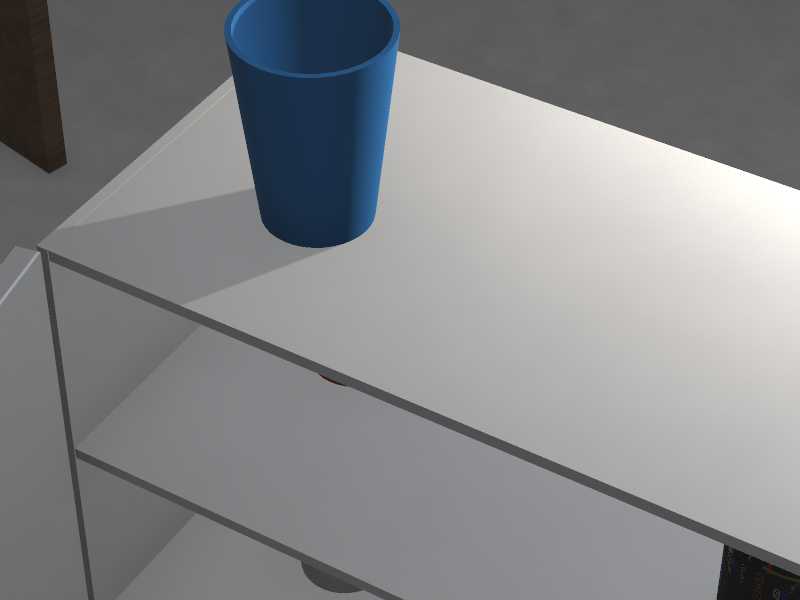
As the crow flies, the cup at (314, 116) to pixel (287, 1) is 7 centimeters.
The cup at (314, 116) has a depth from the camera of 100 centimeters.
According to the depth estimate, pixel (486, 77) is 319 centimeters from the camera.
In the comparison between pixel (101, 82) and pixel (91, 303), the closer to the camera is pixel (91, 303).
